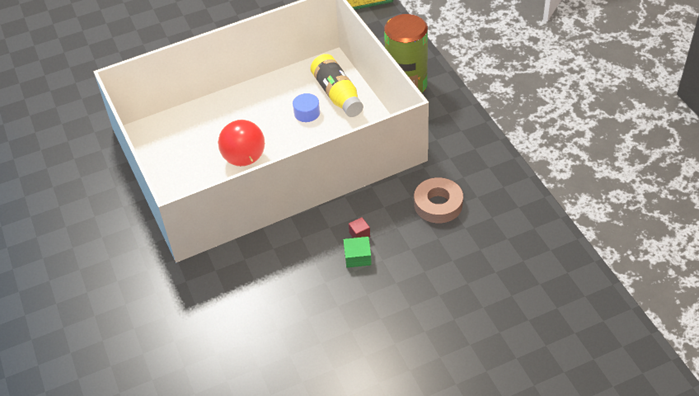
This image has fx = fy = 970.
The surface at (235, 214) and the surface at (46, 134): distance? Measure in m.
=> A string stretched from the surface at (235, 214) to the surface at (46, 134) would measure 0.4 meters.
distance the cylinder near (306, 107) and the can near (409, 46)
Measure in m.
=> The distance separating the cylinder near (306, 107) and the can near (409, 46) is roughly 0.2 meters.
If I'm looking through this camera, how far away is the cylinder near (306, 107)? Measure in m.
=> The cylinder near (306, 107) sits 1.5 meters from the camera.
